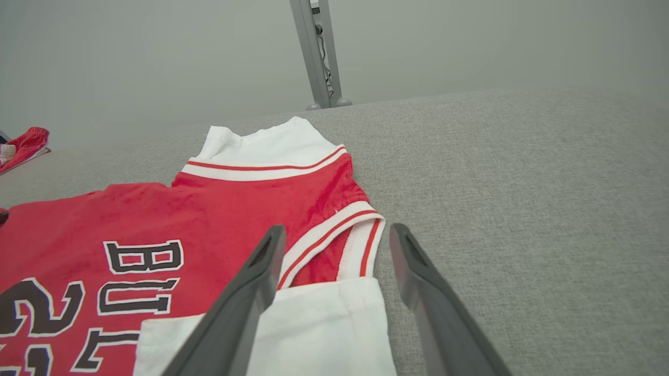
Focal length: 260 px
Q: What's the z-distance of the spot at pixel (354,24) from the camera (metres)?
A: 0.498 metres.
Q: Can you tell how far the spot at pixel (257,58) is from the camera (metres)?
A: 0.550 metres.
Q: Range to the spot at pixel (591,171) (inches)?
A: 7.5 inches.
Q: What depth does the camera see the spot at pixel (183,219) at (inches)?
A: 8.2 inches.
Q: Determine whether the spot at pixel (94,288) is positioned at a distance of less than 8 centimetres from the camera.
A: No.
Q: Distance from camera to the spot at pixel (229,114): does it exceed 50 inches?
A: No.
